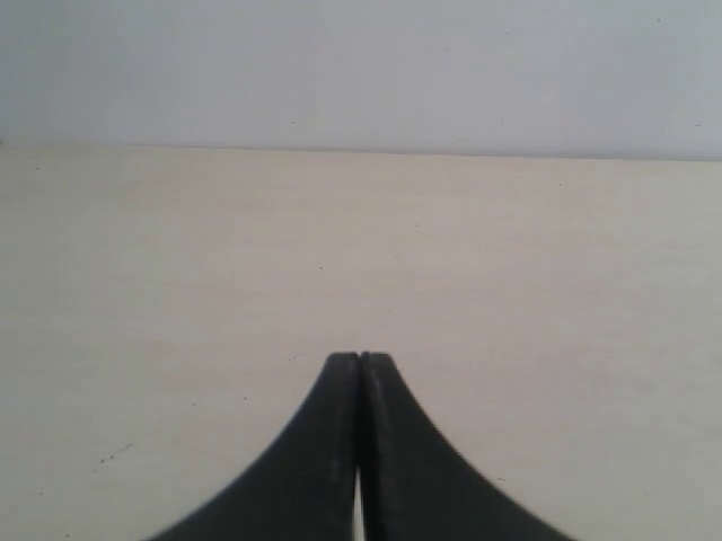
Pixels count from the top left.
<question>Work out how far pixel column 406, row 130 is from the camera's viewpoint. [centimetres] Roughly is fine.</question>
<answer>It's roughly 68cm from the lens.</answer>
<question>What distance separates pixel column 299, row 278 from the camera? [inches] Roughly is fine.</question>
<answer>Its depth is about 18in.</answer>
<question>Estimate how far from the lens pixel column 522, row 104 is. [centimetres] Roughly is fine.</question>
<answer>Looks like 67cm.</answer>
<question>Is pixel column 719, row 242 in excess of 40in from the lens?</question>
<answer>No.</answer>
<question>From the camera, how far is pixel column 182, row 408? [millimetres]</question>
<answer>It's roughly 344mm from the lens.</answer>
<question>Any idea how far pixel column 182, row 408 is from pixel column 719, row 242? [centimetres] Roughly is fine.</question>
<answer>Close to 50cm.</answer>
